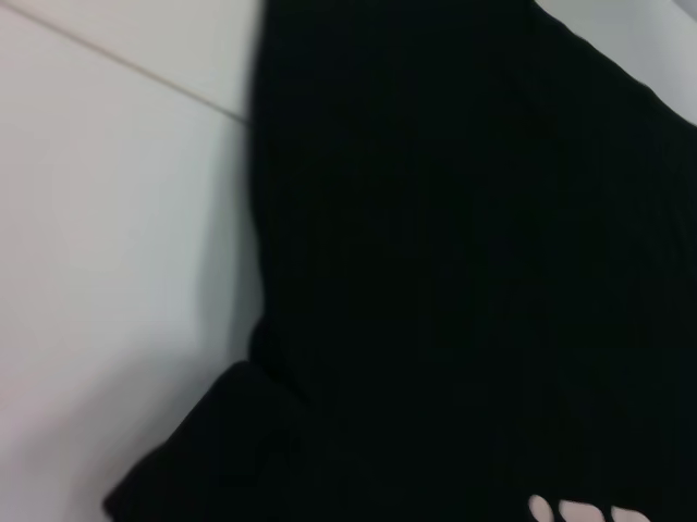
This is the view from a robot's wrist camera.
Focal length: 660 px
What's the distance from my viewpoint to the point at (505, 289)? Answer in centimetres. 36.9 centimetres
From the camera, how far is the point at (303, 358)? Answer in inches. 10.6 inches
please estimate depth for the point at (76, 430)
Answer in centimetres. 20.8 centimetres
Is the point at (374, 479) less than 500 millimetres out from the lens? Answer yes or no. Yes
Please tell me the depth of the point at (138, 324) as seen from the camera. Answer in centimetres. 23.6 centimetres
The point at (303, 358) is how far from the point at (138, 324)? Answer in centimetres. 6.7 centimetres
